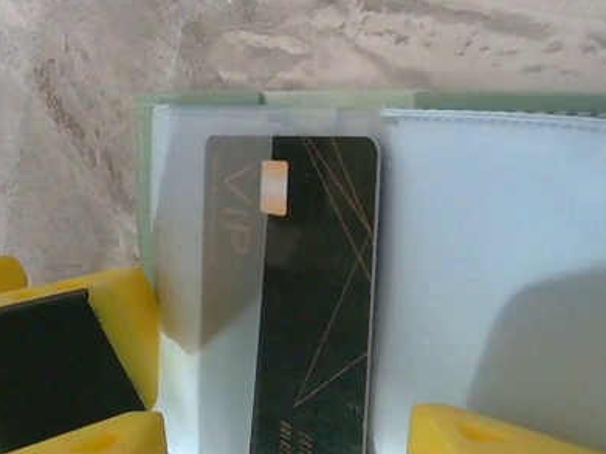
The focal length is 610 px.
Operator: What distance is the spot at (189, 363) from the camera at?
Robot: 15.8 cm.
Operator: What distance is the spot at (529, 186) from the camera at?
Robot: 8.6 cm.
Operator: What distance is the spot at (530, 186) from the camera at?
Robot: 8.6 cm.
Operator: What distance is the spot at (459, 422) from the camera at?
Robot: 8.5 cm.
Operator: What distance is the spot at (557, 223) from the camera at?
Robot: 8.4 cm.
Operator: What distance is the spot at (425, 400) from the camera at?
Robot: 10.2 cm.
